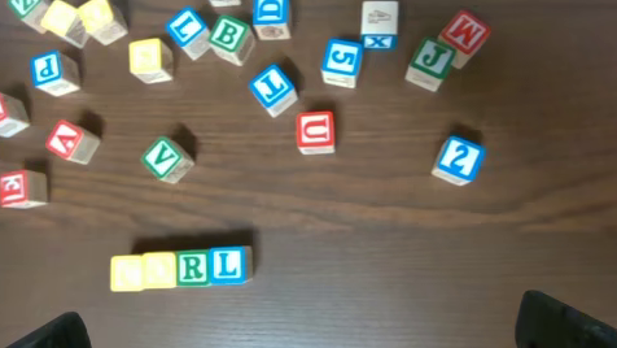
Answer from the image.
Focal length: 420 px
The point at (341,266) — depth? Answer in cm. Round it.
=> I'd say 37 centimetres.
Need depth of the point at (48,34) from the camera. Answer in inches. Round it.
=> About 17 inches.
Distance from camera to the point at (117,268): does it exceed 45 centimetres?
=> no
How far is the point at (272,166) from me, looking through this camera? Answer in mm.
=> 388 millimetres, roughly.
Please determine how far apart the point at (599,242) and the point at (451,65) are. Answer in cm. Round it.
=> Just about 19 centimetres.
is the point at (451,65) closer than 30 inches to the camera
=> yes
